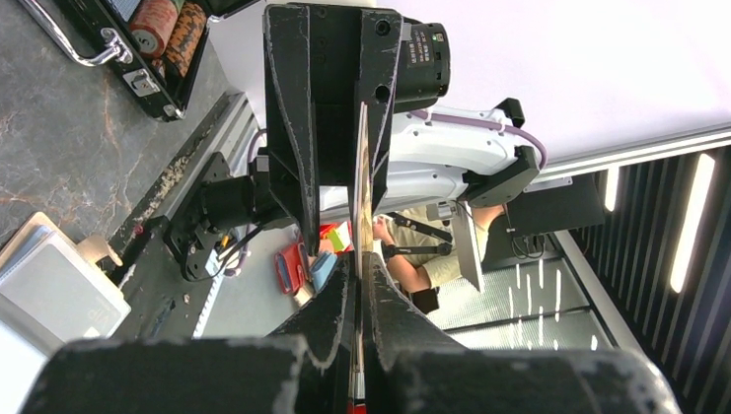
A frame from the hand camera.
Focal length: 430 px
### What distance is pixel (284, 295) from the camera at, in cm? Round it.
77 centimeters from the camera.

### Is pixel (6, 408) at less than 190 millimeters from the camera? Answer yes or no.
no

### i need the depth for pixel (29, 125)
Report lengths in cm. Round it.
32 centimeters or so.

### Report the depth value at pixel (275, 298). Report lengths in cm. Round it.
Around 73 centimeters.

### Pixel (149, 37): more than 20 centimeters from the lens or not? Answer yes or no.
yes

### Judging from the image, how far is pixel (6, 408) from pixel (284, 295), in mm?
522 millimeters

